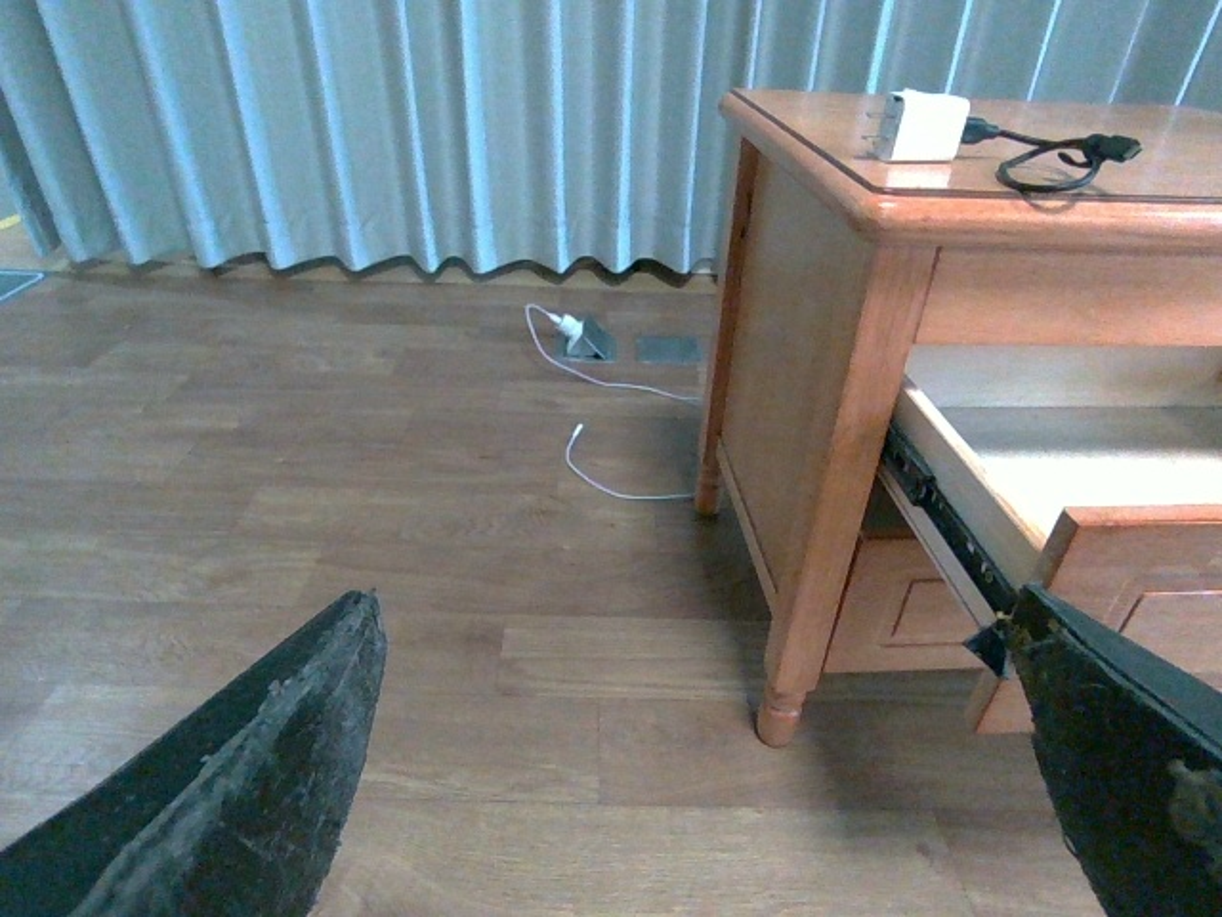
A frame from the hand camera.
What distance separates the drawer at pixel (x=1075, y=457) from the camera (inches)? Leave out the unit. 22.3
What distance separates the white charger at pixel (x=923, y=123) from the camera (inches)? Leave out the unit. 17.6
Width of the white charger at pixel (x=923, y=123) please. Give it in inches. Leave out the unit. 1.9
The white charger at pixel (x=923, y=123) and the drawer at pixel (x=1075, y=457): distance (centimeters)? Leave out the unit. 28.2
